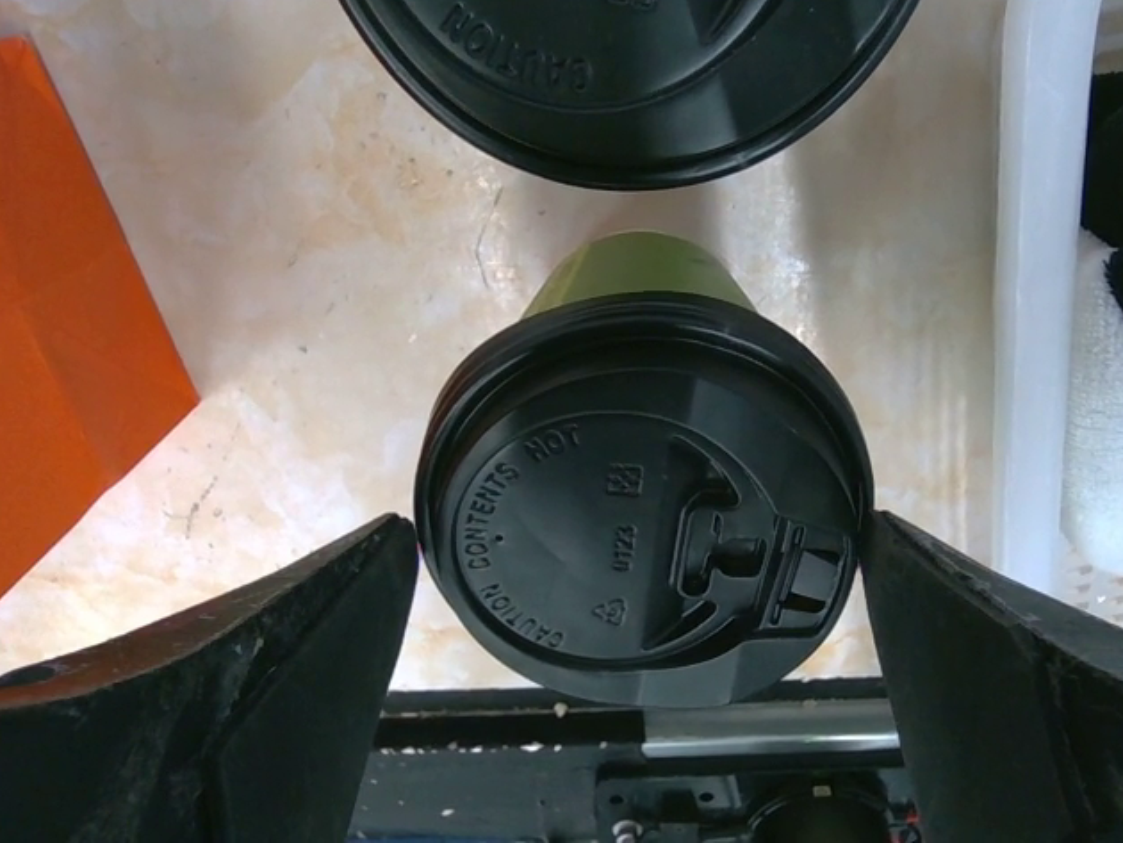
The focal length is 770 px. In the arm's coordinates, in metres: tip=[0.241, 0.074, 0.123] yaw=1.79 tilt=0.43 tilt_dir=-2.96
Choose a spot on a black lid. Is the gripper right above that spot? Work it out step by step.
Black lid: at (644, 478)
Where the gripper would land: (637, 526)
Error right in the picture: about 0.002 m
Error up in the picture: about 0.016 m
Picture right, in the arm's axes = (cos(yaw), sin(yaw)) = (cos(1.79), sin(1.79)) = (-0.217, 0.976)
Picture up, in the arm's axes = (-sin(yaw), cos(yaw)) = (-0.976, -0.217)
Move = error right * picture right + error up * picture up = 0.002 * (-0.217, 0.976) + 0.016 * (-0.976, -0.217) = (-0.016, -0.002) m
Goal = tip + move = (0.241, 0.074) + (-0.016, -0.002) = (0.225, 0.072) m
Length of the move = sqrt((-0.016)^2 + (-0.002)^2) = 0.016 m
Lined up (within 0.02 m)? 0.016 < 0.02, so yes
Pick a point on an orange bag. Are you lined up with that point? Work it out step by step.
Orange bag: at (45, 384)
Where the gripper would land: (637, 526)
Error right in the picture: about -0.147 m
Error up in the picture: about 0.008 m
Picture right, in the arm's axes = (cos(yaw), sin(yaw)) = (cos(1.79), sin(1.79)) = (-0.217, 0.976)
Picture up, in the arm's axes = (-sin(yaw), cos(yaw)) = (-0.976, -0.217)
Move = error right * picture right + error up * picture up = -0.147 * (-0.217, 0.976) + 0.008 * (-0.976, -0.217) = (0.024, -0.145) m
Goal = tip + move = (0.241, 0.074) + (0.024, -0.145) = (0.265, -0.071) m
Length of the move = sqrt(0.024^2 + (-0.145)^2) = 0.147 m
Lined up (within 0.02 m)? 0.147 >= 0.02, so no
